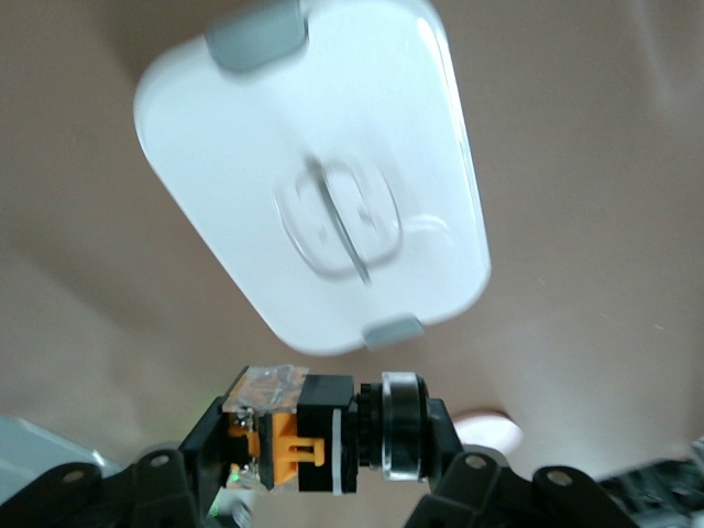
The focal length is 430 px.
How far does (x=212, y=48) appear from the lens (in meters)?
0.273

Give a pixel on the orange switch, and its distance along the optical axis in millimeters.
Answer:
[287,439], 137 millimeters

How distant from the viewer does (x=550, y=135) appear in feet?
1.659

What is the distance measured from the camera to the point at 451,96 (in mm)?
314

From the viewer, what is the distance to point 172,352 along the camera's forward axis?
0.673 meters

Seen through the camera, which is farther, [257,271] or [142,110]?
[257,271]

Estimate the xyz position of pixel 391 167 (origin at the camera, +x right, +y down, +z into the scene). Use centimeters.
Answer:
(2.9, -8.1, 34.4)

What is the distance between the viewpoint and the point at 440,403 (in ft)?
0.498

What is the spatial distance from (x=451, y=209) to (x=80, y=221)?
0.440 m

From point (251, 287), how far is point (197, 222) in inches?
3.27

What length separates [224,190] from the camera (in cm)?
34.2

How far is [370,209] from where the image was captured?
0.366 meters

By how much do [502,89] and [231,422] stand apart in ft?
1.495

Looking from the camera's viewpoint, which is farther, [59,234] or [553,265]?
[553,265]

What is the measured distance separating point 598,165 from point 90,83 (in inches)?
23.11

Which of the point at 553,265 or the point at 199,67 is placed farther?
the point at 553,265

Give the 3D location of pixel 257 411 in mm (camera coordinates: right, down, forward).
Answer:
(-32, 46, 138)

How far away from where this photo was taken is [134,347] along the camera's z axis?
0.657 m
